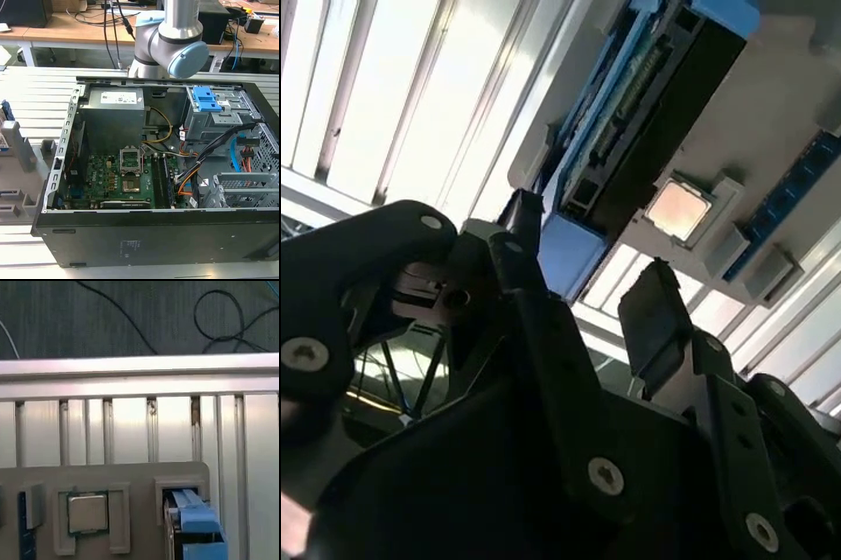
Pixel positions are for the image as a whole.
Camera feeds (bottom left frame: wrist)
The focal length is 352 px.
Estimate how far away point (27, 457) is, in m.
0.316
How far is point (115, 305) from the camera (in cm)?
116.0
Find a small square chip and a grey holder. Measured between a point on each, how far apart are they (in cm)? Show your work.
Small square chip: at (87, 513), depth ≈ 29.7 cm
Grey holder: at (142, 480), depth ≈ 30.8 cm
Offset in the image plane ≈ 5.3 cm
Depth offset = 30.8 - 29.7 = 1.1 cm
Straight-line distance = √(offset in the image plane² + depth offset²) = √(5.3² + 1.1²) = 5.4 cm
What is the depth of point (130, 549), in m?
0.305
